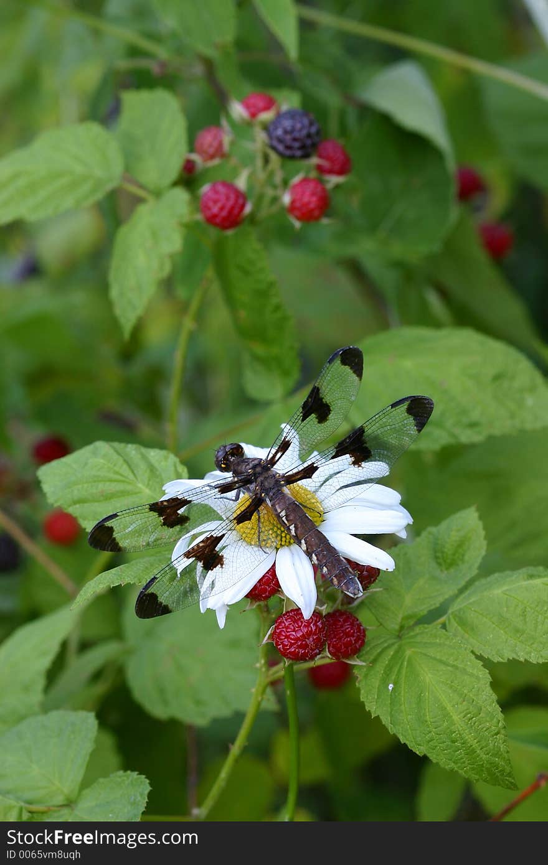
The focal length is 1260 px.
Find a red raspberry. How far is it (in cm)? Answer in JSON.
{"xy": [299, 635], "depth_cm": 24.8}
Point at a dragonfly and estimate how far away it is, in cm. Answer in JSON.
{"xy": [268, 496], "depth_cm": 28.1}
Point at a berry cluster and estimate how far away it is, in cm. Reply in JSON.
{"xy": [265, 167], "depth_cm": 36.4}
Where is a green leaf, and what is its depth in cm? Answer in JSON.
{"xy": [257, 316], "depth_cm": 35.1}
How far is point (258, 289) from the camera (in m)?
0.344
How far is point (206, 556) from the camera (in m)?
0.270
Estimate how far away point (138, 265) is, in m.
0.340
